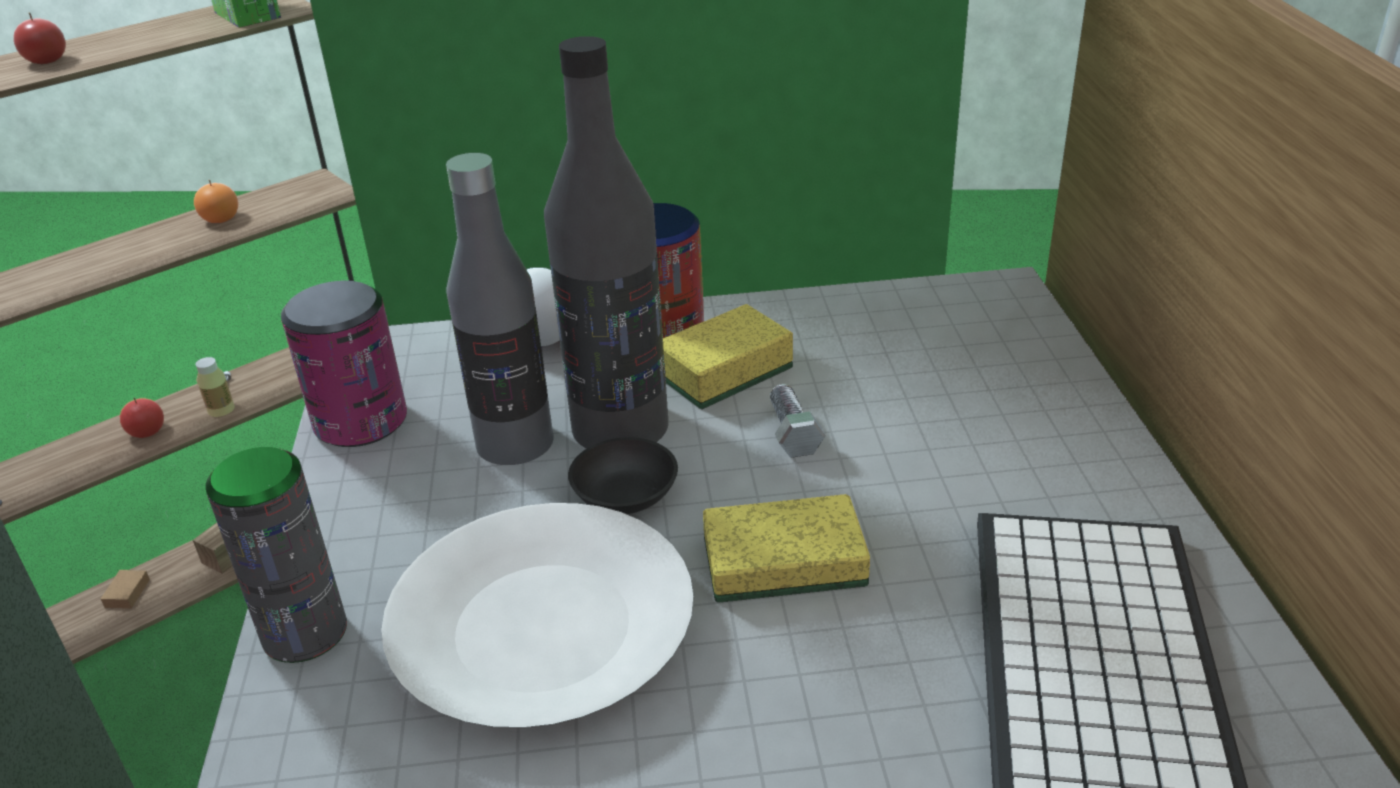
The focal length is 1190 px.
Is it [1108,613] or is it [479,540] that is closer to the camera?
[1108,613]

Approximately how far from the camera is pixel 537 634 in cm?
74.2

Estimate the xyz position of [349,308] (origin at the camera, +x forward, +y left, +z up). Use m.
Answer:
(0.874, 0.258, 0.063)

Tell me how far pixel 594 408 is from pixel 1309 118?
1.638 ft

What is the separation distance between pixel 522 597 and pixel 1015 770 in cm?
32.2

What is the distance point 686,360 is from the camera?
3.066 feet

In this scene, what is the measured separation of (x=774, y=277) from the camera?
1.410m

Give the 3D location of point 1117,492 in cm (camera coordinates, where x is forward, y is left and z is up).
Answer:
(83.7, -29.4, -6.9)

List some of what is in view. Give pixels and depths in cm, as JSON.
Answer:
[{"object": "bottle", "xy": [495, 323], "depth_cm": 82.0}, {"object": "bowl", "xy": [623, 474], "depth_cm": 87.0}]

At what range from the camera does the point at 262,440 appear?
239.5 centimetres

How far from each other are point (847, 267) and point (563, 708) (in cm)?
84.6

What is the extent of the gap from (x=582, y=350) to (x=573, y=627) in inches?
8.06

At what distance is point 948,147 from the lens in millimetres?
1339

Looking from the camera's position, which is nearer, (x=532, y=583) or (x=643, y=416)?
(x=532, y=583)

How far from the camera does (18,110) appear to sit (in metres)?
3.304

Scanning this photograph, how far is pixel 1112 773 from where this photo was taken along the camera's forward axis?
62.5 cm

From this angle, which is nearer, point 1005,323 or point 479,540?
point 479,540

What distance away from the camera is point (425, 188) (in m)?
1.298
